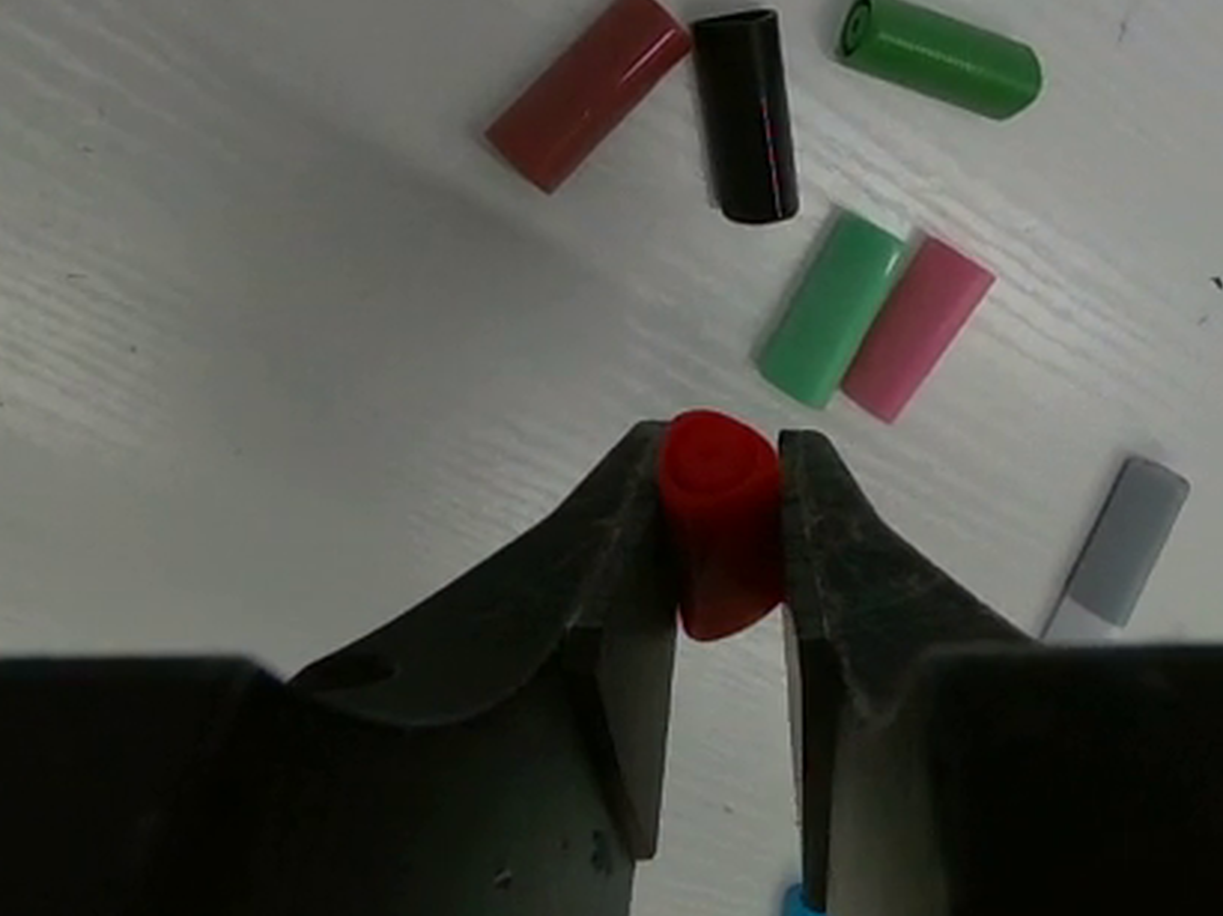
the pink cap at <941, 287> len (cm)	3.0
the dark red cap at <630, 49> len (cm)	3.0
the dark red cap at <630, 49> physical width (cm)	1.2
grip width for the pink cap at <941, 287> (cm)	1.2
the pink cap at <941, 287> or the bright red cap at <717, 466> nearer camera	bright red cap
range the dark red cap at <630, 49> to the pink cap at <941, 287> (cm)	6.4
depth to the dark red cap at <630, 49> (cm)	16.1
